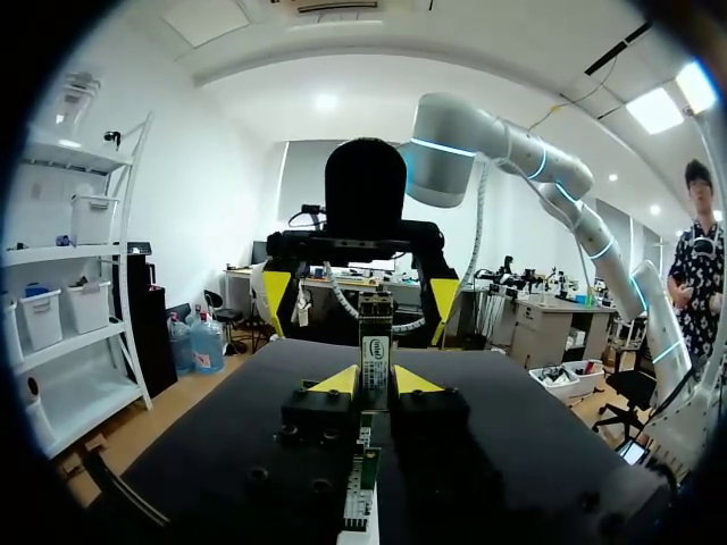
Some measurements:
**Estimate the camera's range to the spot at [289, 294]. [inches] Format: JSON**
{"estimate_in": 5.7}

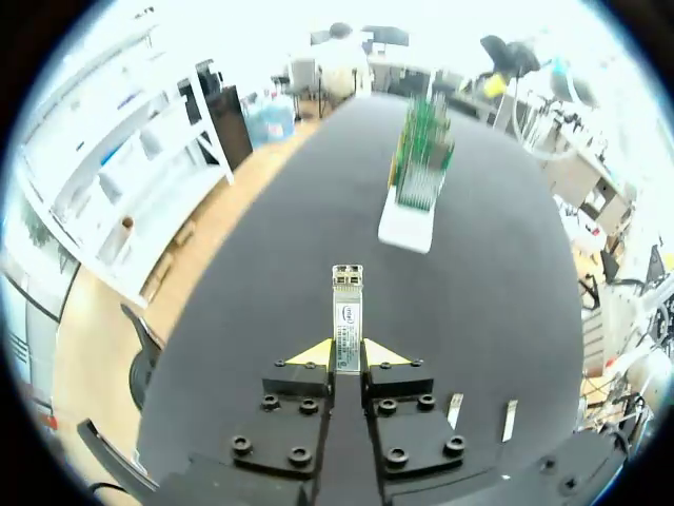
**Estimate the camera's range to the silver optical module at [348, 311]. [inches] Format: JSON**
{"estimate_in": 4.5}

